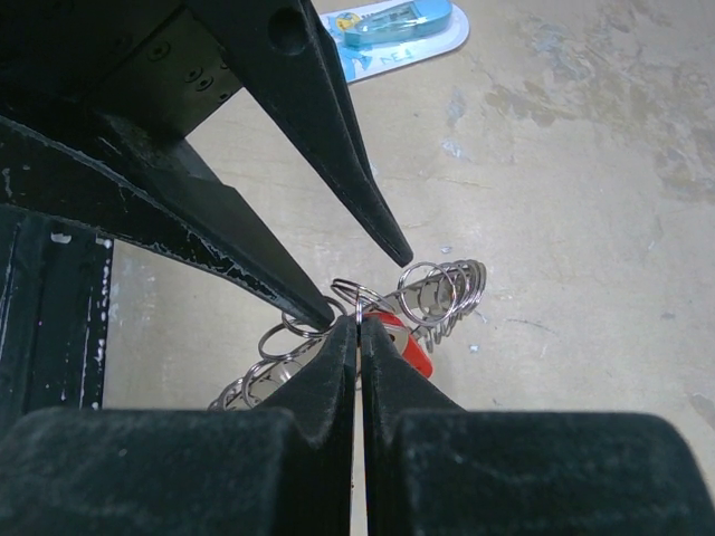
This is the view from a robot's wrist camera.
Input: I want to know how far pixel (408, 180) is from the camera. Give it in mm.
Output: Pixel (408, 180) sits about 358 mm away.
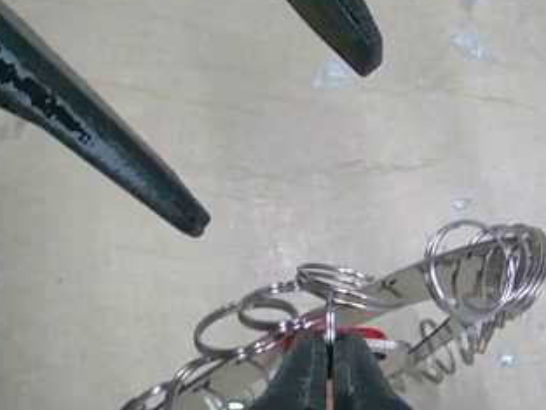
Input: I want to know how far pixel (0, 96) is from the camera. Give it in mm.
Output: Pixel (0, 96) sits about 116 mm away.
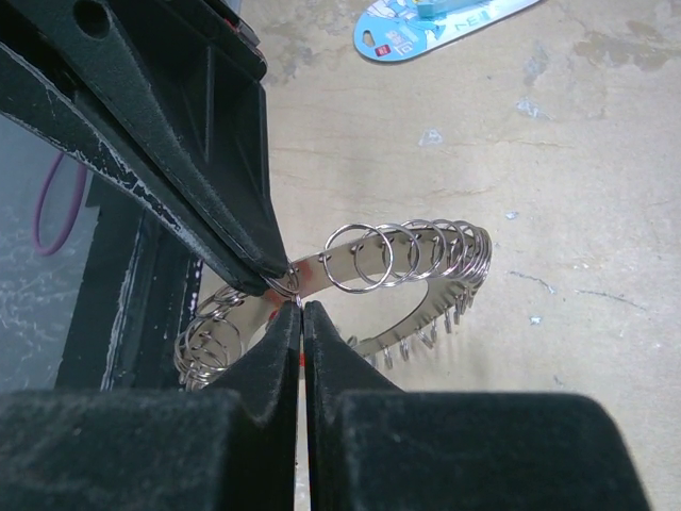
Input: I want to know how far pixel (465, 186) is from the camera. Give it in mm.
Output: Pixel (465, 186) sits about 326 mm away.
